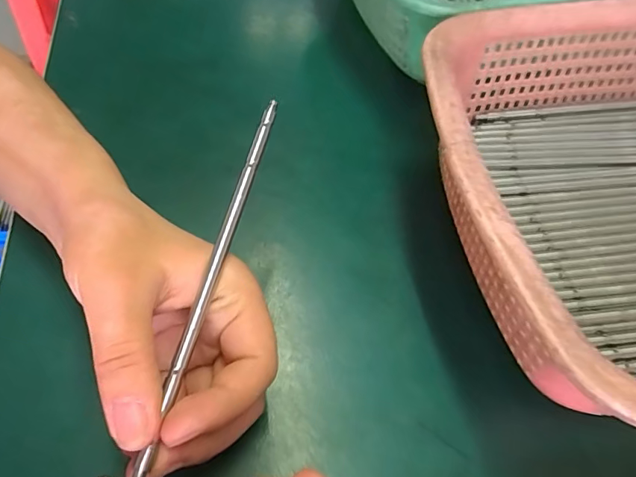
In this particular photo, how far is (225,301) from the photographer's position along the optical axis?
0.172 m

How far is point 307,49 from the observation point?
1.231 ft

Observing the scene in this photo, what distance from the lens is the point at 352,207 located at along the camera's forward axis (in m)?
0.285

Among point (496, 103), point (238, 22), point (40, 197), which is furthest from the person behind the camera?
point (238, 22)

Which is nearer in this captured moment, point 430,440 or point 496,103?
point 430,440

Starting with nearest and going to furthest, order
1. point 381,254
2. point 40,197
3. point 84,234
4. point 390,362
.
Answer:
point 84,234 < point 40,197 < point 390,362 < point 381,254

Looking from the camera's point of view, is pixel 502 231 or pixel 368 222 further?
pixel 368 222

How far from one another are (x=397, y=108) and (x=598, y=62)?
11.5 cm

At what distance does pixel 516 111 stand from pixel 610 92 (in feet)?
0.194

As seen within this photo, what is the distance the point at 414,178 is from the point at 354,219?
0.047 m

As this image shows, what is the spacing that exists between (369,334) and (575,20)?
20.5 centimetres

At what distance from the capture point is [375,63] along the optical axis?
36.4cm

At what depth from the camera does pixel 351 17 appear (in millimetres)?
396

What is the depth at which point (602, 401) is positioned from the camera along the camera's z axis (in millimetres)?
148

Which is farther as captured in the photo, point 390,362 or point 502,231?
point 390,362

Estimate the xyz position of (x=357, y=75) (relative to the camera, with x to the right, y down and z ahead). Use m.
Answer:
(0.027, -0.122, 0.357)

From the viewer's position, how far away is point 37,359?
0.690ft

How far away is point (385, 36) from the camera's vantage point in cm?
34.0

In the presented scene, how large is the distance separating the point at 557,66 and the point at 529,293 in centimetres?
18.3

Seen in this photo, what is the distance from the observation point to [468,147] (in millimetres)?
204

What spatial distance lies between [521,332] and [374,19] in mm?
250

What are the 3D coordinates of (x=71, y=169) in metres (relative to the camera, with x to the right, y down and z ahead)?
(-0.109, -0.030, 0.193)

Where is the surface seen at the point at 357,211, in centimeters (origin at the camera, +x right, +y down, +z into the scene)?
(2.2, -1.6, 28.3)
